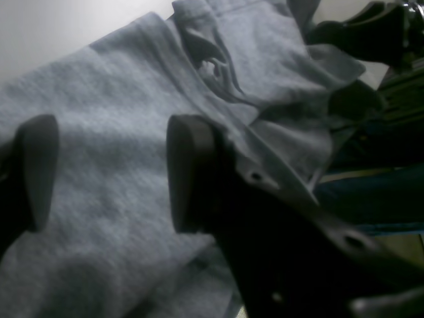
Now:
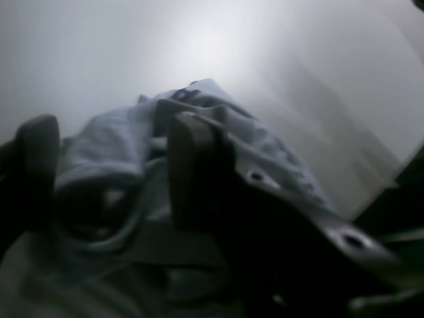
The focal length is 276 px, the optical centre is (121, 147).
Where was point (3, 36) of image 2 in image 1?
out of view
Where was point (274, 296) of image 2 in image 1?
on the gripper
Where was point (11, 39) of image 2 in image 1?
out of view
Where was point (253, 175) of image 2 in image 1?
on the gripper
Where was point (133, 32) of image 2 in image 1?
out of view
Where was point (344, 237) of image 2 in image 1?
on the gripper
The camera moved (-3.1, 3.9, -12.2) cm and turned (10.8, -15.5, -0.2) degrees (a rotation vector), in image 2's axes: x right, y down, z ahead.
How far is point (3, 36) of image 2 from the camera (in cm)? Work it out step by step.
Same point in image 1: out of view, so can't triangulate
Estimated depth ≈ 29.7 cm
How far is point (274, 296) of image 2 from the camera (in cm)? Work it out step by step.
Same point in image 1: it moves with the camera, so can't triangulate
Estimated depth ≈ 6.5 cm
